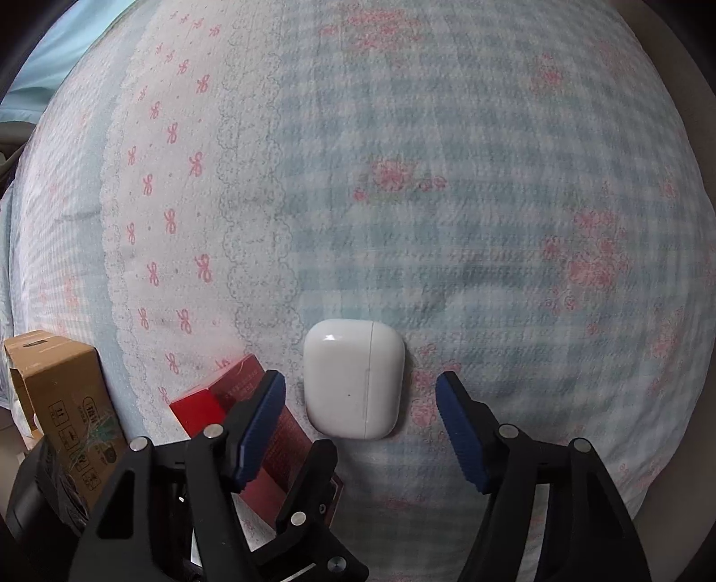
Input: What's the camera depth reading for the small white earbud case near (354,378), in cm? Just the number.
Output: 11
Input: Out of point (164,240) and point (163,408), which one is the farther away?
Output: point (163,408)
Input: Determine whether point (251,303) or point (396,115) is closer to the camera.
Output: point (396,115)
